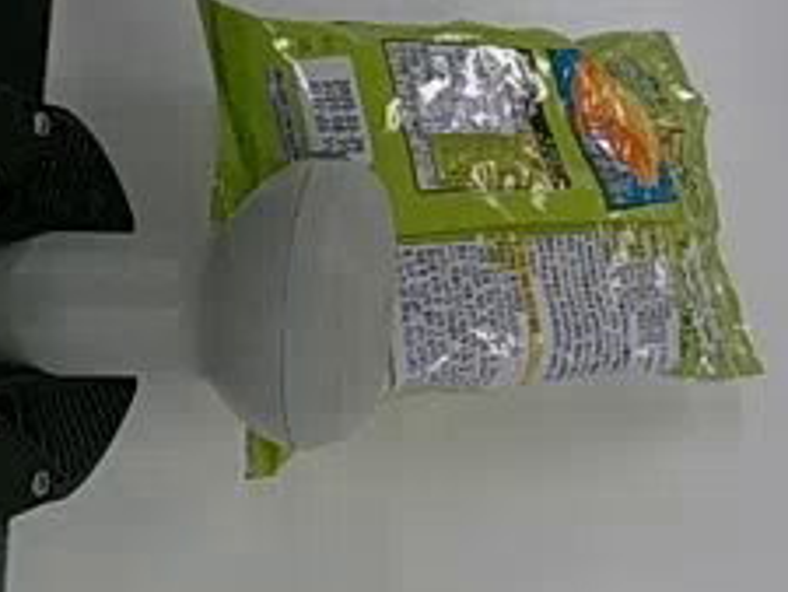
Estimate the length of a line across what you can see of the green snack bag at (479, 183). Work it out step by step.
True span: about 14.0 cm
Edge pixels: (472, 24), (489, 388)
Apparent span = sqrt((489 - 472)^2 + (388 - 24)^2) = 364 px
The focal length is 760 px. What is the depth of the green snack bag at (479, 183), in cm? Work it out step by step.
Distance = focal length * true span / apparent span = 760 * 14.0 / 364 = 29.2 cm
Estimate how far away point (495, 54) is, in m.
0.292
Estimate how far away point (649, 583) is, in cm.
32.1
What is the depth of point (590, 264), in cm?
28.6
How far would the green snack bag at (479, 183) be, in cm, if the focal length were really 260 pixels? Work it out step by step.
Distance = focal length * true span / apparent span = 260 * 14.0 / 364 = 10.0 cm
